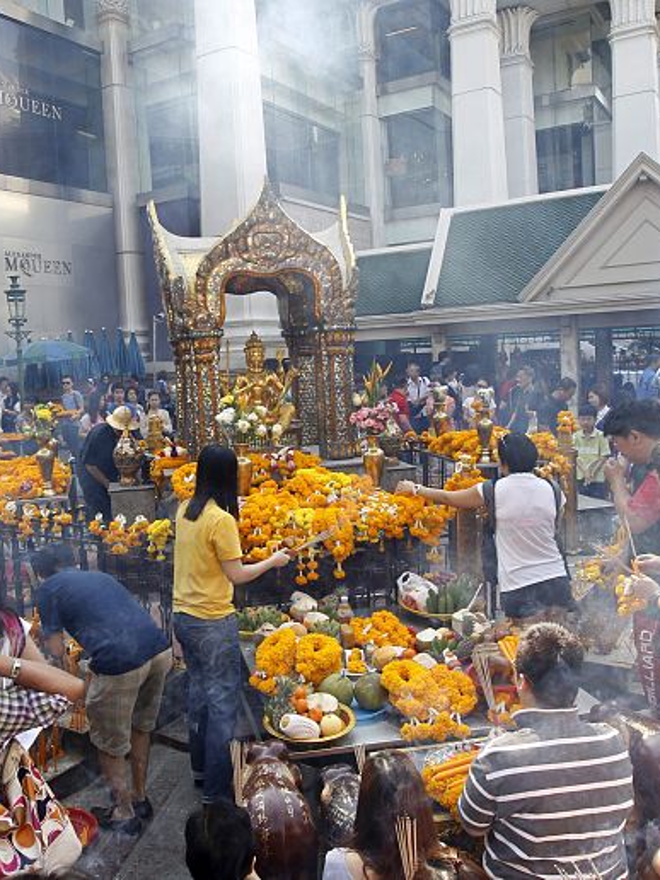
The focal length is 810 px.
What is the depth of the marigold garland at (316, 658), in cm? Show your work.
Edges: (316, 633), (316, 685)
True size ≈ 28.2 cm
Size in the image = 685 − 633 = 52 px
Distance = focal length × true size ÷ size in the image = 810 × 28.2 ÷ 52 = 439.3 cm
